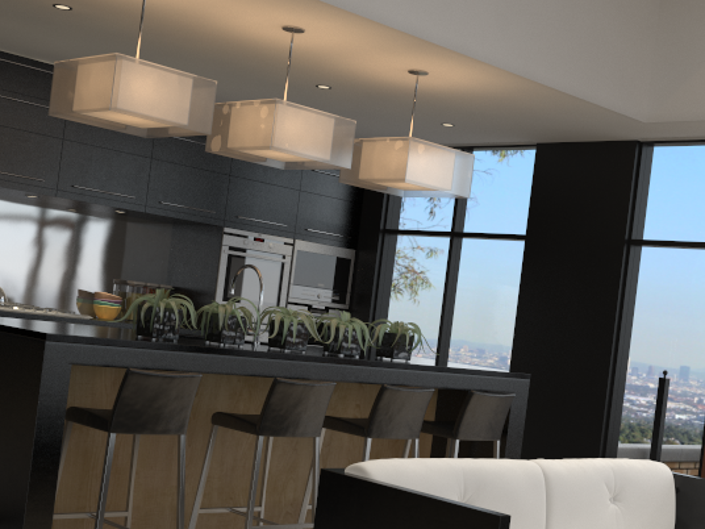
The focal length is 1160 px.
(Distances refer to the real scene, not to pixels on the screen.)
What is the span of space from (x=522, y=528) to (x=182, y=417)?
1.57 metres

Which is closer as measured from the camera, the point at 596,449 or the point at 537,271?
the point at 596,449

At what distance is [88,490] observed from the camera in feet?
17.9

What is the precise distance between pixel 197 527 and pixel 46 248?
11.7ft

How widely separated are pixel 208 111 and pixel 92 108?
1.78ft

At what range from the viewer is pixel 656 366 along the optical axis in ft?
25.7

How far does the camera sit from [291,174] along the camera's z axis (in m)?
9.48

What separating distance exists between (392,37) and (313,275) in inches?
153

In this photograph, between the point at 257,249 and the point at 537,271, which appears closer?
the point at 537,271

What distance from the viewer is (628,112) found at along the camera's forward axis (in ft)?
24.0

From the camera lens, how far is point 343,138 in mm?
6063

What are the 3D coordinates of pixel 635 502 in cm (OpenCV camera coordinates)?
(122, 102, 491)

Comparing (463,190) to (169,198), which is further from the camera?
(169,198)

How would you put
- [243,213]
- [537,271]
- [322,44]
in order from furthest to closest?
[243,213]
[537,271]
[322,44]

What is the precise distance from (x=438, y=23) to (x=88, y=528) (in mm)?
3080

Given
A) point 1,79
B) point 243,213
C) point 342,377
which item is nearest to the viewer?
point 342,377

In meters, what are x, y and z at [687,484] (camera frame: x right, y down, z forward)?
(1.50, 0.99, 5.12)

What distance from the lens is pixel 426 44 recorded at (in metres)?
6.11

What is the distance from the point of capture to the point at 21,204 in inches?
340

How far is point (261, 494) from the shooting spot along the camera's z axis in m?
5.87

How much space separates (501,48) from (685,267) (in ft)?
7.56

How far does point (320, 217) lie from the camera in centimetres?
971

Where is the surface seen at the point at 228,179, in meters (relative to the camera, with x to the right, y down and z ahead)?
(-0.96, -0.65, 9.04)
